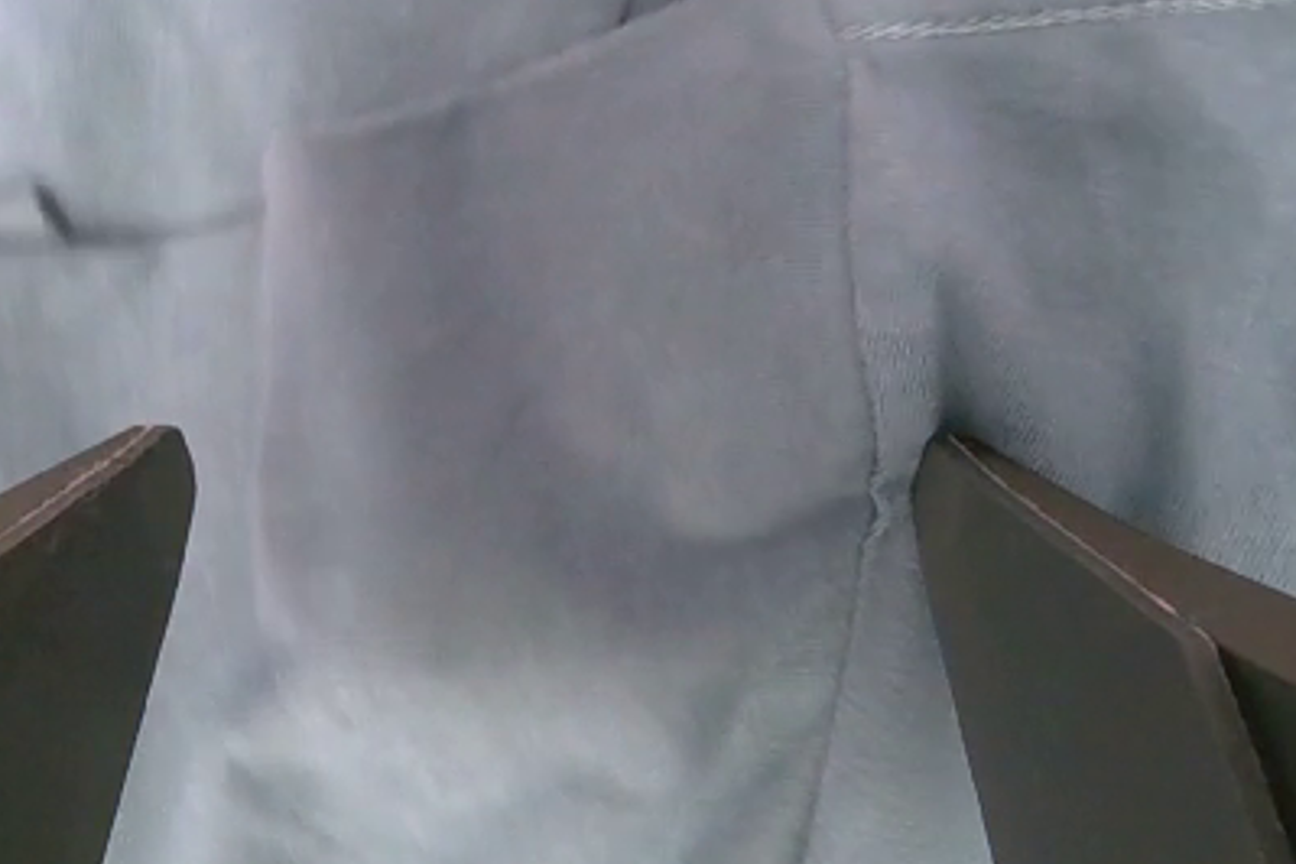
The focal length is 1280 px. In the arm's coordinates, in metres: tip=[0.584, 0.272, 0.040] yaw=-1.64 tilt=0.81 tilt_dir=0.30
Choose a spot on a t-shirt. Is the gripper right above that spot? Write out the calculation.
T-shirt: pixel (557, 160)
Spot straight below the gripper: (557, 458)
Error right in the picture: about -0.002 m
Error up in the picture: about 0.036 m
Picture right, in the arm's axes = (cos(yaw), sin(yaw)) = (cos(-1.64), sin(-1.64)) = (-0.069, -0.998)
Picture up, in the arm's axes = (-sin(yaw), cos(yaw)) = (0.998, -0.069)
Move = error right * picture right + error up * picture up = -0.002 * (-0.069, -0.998) + 0.036 * (0.998, -0.069) = (0.036, 0.000) m
Target = tip + move = (0.584, 0.272) + (0.036, 0.000) = (0.620, 0.272) m
Length of the move = sqrt(0.036^2 + 0.000^2) = 0.036 m
Lined up (within 0.02 m)? 0.036 >= 0.02, so no
